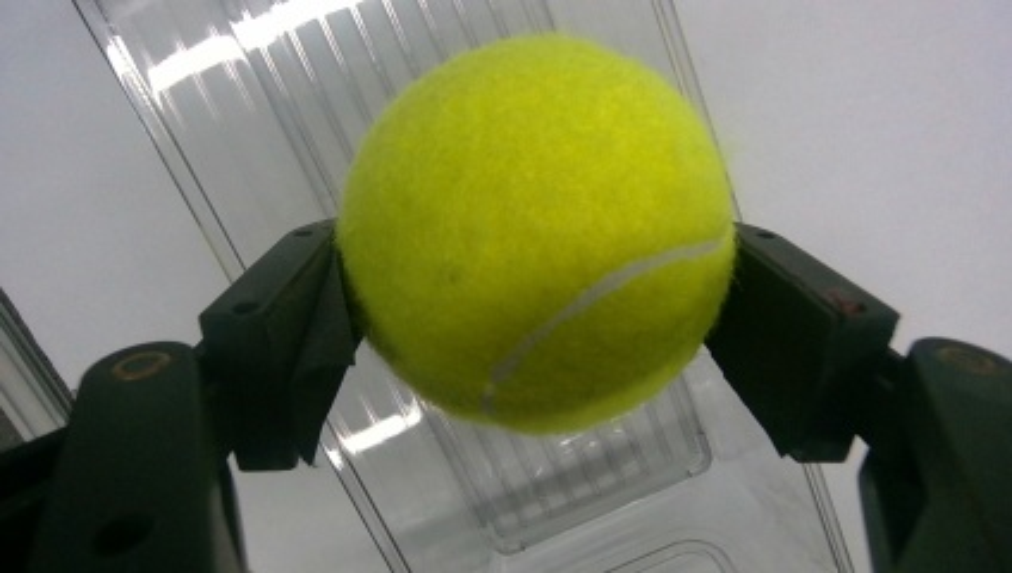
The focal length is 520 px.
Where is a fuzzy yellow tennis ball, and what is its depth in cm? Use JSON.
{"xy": [535, 228], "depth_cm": 5.8}
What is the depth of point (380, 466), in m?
0.191
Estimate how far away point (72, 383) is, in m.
0.177
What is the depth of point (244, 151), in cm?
16.6
